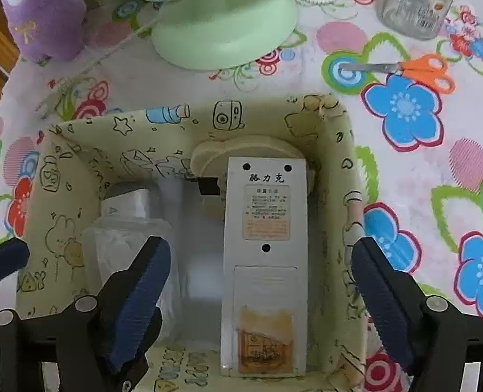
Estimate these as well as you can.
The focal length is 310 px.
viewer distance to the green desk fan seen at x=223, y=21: 28.5 centimeters
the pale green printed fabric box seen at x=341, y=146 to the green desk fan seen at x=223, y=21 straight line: 22.2 centimeters
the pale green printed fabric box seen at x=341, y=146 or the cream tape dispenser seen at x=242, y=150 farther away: the cream tape dispenser
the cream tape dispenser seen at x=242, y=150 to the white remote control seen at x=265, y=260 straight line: 6.5 centimeters
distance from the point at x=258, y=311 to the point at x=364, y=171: 15.3 centimeters
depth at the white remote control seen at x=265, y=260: 15.4 centimeters
